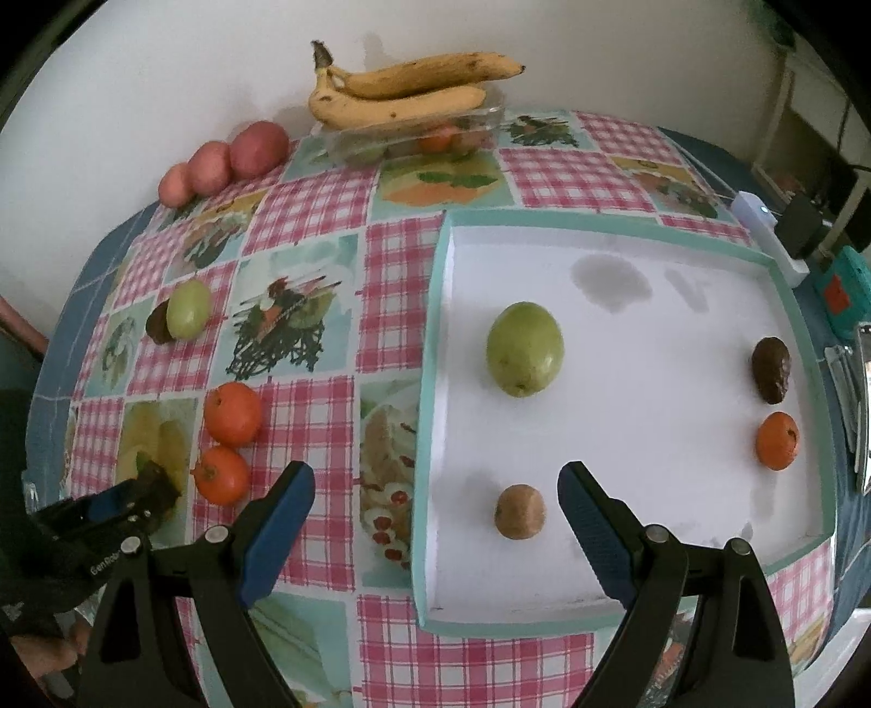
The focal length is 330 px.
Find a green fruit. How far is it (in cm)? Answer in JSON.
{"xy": [524, 340], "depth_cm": 15.1}
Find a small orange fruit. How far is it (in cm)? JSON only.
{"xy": [231, 412], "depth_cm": 16.5}
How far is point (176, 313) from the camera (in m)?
0.205
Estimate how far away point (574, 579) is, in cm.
13.6
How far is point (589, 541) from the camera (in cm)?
8.0
